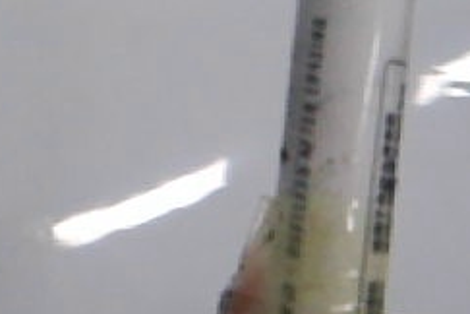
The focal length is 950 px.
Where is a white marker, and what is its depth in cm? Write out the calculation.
Location: (304, 301)
Edge pixels: (255, 238), (387, 253)
Size in the image = √((387 - 255)² + (253 - 238)²) = 133 px
True size ≈ 1.5 cm
Distance = focal length × true size / size in the image = 950 × 1.5 / 133 = 10.7 cm
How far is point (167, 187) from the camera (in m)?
0.239
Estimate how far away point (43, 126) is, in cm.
22.6
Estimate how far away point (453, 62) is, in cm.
28.0
